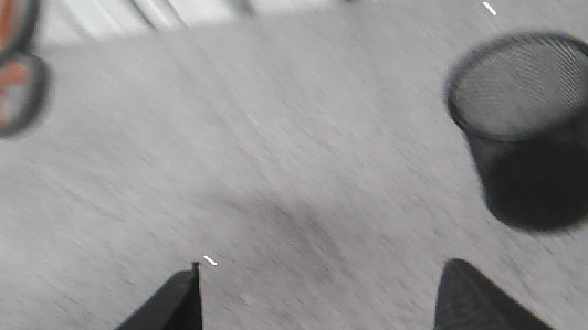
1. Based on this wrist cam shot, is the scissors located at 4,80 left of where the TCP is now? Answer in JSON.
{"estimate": true}
